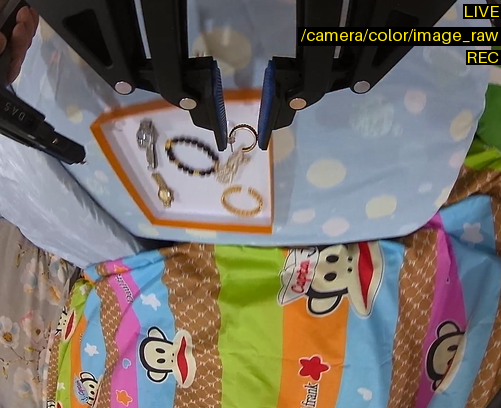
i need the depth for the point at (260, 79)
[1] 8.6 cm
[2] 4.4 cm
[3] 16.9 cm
[3]
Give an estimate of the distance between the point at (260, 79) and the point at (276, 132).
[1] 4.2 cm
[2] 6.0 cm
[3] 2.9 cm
[2]
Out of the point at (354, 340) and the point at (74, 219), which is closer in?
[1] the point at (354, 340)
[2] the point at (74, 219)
[1]
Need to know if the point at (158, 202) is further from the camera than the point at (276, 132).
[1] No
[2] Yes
[2]
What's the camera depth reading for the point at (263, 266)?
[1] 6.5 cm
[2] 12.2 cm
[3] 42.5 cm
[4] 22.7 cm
[3]
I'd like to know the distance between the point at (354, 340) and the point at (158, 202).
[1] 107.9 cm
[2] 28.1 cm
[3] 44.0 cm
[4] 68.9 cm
[3]
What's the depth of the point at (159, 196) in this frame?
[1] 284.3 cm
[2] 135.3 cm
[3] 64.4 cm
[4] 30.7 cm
[4]
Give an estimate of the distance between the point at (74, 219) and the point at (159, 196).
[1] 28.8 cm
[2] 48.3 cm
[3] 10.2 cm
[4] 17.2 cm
[1]
